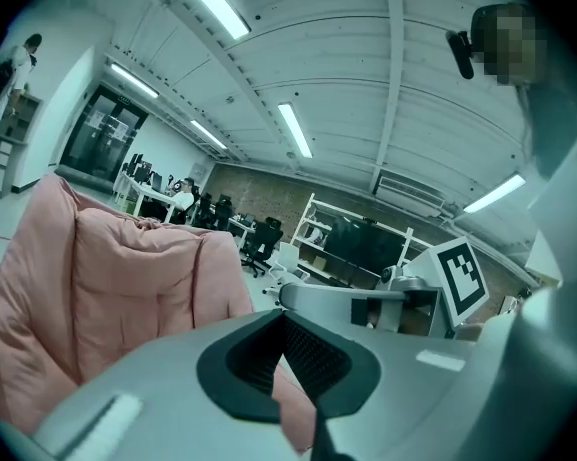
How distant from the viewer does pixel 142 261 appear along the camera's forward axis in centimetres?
28.7

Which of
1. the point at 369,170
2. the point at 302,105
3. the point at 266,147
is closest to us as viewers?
the point at 302,105

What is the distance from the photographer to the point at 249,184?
467.4 cm

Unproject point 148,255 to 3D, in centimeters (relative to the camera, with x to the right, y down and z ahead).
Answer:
(-36.8, 6.3, 30.4)

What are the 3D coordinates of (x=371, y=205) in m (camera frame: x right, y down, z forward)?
(1.971, -0.603, 3.346)

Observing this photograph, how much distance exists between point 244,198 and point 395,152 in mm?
4057

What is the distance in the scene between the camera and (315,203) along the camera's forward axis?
3204mm

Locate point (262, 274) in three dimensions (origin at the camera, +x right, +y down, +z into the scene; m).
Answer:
(-0.531, 0.904, 2.984)

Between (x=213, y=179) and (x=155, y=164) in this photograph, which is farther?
(x=213, y=179)

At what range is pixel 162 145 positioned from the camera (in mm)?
3384

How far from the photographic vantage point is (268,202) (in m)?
4.301

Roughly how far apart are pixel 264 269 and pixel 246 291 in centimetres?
272.6

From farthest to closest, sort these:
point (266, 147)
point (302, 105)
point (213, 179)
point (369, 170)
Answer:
point (213, 179) → point (266, 147) → point (369, 170) → point (302, 105)

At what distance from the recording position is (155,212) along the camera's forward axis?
6.592 ft

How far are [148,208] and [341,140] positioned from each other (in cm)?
355.5

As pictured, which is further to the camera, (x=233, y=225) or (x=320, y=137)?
(x=233, y=225)

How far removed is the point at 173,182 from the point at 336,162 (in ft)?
13.897

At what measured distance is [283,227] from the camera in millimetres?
3960

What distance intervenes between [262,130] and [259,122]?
25.6 cm

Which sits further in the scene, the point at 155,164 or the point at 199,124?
the point at 155,164

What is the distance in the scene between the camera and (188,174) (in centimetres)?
430.2

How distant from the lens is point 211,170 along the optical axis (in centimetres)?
496.2

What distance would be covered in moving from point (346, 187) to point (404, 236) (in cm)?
177.3
